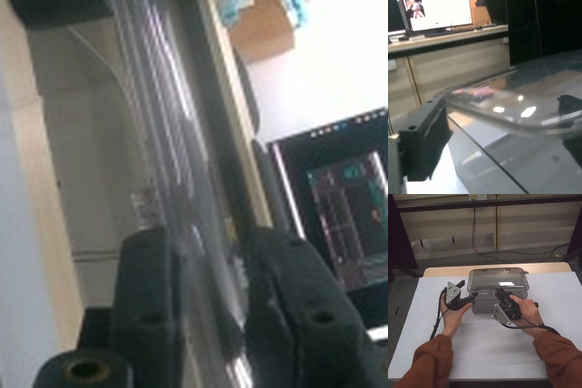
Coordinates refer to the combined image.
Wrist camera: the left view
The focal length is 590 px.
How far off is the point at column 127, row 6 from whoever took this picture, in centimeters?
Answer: 10.6cm
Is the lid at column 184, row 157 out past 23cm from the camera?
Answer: no
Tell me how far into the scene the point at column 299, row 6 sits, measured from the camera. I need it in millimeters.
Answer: 4620mm
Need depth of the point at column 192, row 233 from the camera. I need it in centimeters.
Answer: 9.6cm
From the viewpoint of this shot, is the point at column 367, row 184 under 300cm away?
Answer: yes
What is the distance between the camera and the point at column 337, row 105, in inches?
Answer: 174.0in
